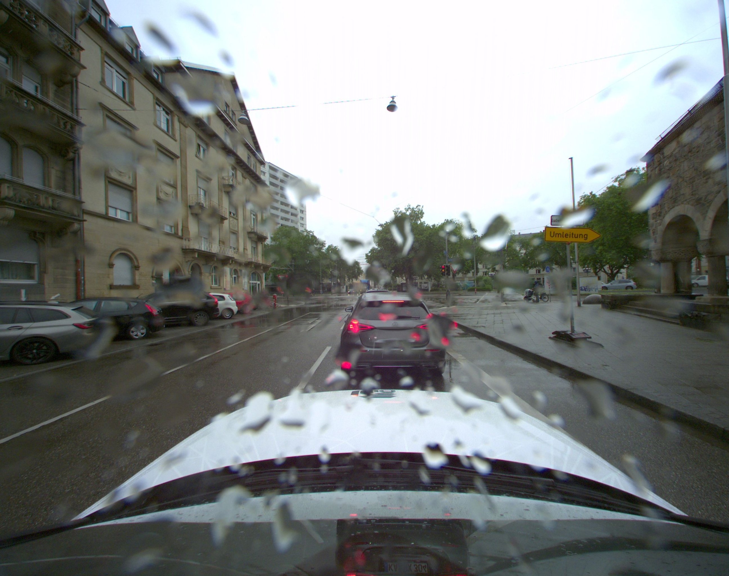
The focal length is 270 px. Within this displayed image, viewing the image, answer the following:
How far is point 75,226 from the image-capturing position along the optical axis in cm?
1225

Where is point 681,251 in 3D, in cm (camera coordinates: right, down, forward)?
(1261, -139, 1104)

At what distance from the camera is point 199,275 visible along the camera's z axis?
2278 centimetres

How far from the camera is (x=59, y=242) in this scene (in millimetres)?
12208

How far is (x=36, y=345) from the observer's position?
6.56 metres

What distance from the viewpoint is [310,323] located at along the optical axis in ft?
39.9

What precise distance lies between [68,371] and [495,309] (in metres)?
16.4

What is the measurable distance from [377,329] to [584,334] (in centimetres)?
601

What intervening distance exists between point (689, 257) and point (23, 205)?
2611cm

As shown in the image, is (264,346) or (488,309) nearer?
(264,346)

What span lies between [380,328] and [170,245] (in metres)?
21.1

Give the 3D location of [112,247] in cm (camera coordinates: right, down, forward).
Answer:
(-1415, -210, 1500)

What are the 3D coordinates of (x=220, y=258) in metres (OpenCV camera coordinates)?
(-13.81, -2.56, 25.24)

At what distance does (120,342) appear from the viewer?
9240 mm

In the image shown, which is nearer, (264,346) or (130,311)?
(264,346)

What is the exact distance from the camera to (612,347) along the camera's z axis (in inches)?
227

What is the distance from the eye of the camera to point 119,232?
609 inches

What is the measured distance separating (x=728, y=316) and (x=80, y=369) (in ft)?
51.8

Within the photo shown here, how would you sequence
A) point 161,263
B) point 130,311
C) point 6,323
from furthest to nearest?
point 161,263 > point 130,311 > point 6,323

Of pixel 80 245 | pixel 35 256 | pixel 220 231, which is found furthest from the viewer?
pixel 220 231

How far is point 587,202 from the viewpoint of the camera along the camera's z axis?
6.38 meters

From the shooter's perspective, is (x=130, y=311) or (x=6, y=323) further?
(x=130, y=311)

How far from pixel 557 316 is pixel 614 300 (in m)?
3.39
